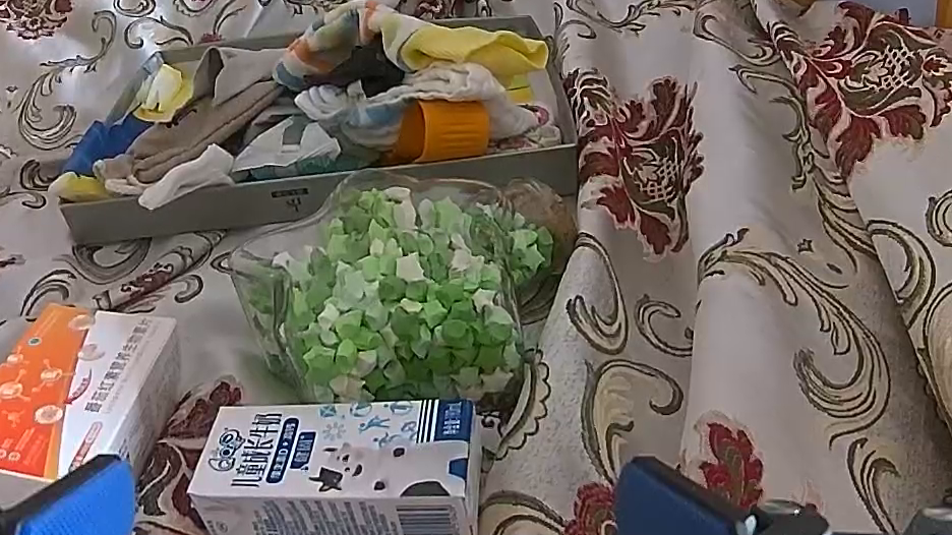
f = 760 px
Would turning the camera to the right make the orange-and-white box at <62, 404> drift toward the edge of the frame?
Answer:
Yes
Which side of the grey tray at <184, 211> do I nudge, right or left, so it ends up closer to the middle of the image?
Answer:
Left
